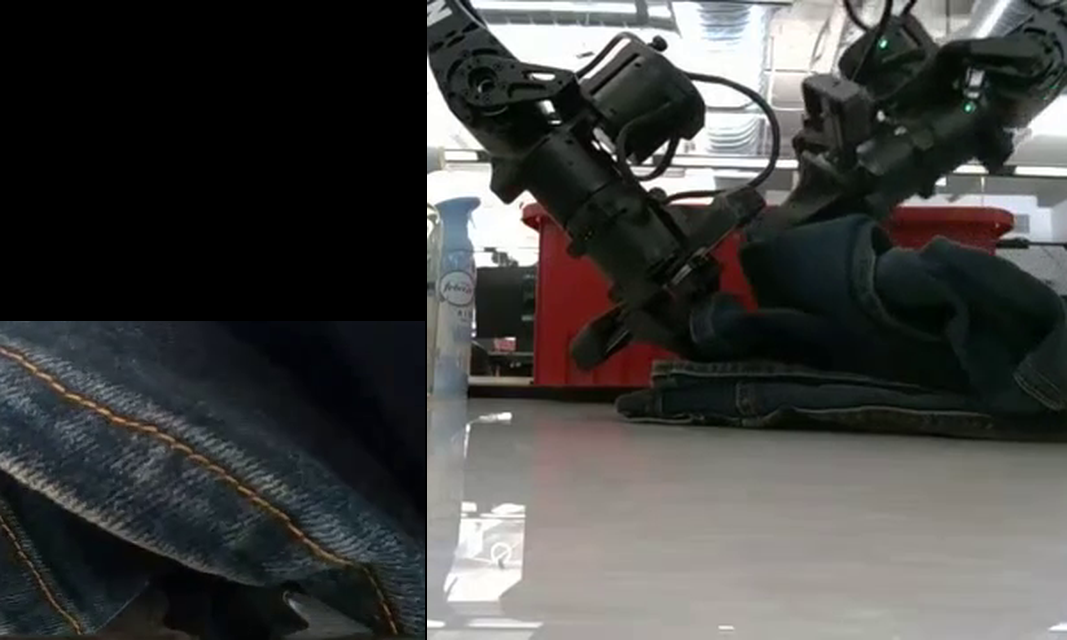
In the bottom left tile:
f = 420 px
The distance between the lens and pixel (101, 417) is 0.068 meters.
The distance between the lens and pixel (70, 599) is 0.090 meters.
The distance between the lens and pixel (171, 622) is 0.061 meters.
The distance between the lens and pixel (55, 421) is 0.067 meters.
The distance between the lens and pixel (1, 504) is 0.085 meters.
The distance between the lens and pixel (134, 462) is 0.068 meters.
